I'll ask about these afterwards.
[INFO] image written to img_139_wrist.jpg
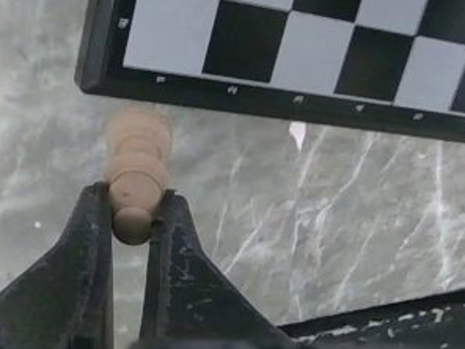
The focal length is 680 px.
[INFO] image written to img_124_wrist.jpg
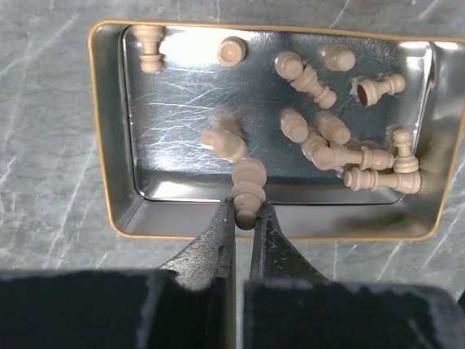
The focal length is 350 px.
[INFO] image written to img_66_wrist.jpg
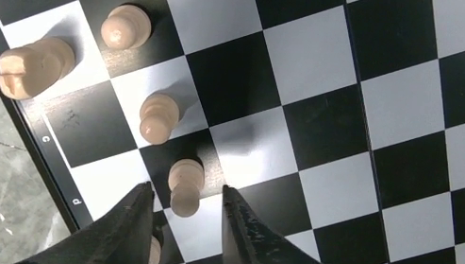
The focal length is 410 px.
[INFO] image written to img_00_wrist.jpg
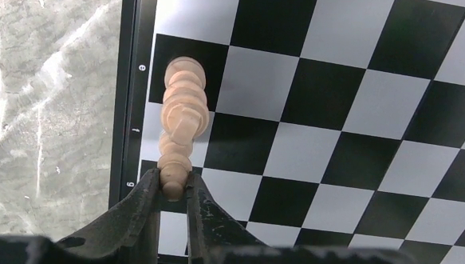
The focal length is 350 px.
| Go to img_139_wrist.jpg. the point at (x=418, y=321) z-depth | 40.7 centimeters |
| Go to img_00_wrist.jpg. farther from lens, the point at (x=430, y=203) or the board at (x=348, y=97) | The point at (x=430, y=203) |
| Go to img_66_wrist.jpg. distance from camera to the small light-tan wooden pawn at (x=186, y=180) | 16.3 centimeters |
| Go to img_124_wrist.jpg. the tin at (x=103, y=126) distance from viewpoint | 19.1 centimeters |
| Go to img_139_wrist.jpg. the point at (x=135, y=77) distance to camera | 26.3 centimeters |
